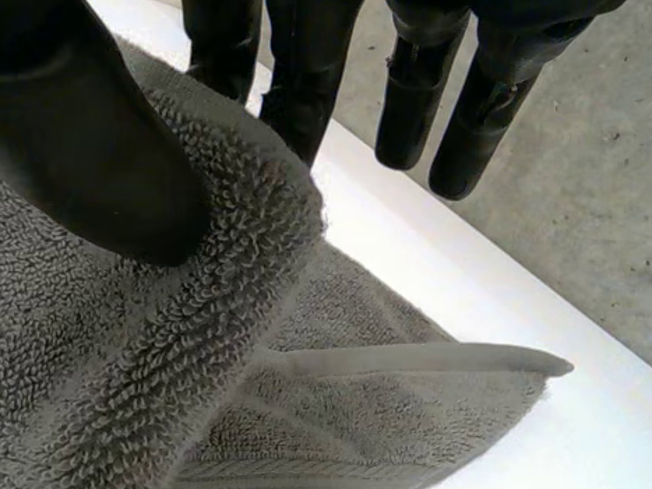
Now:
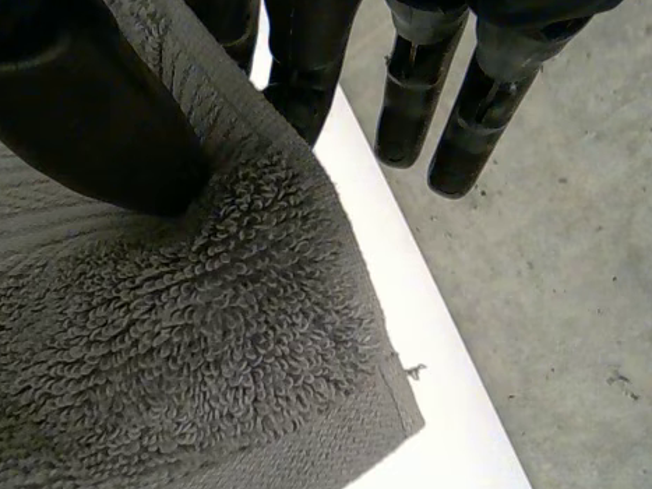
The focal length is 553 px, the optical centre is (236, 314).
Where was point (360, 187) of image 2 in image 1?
[538, 304]
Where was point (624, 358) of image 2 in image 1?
out of view
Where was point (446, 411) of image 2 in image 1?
out of view
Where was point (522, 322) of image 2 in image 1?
out of view
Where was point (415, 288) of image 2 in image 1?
[640, 379]
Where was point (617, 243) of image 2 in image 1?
out of view
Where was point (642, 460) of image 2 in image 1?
out of view
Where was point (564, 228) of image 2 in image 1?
out of view
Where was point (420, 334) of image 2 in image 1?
out of view
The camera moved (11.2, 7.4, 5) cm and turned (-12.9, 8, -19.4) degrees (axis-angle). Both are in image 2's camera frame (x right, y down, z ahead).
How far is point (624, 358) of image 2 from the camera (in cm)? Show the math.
Same point in image 1: out of view, so can't triangulate
Estimated depth: about 46.2 cm
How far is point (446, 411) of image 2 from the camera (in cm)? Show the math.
Same point in image 1: out of view, so can't triangulate
Estimated depth: about 44.8 cm
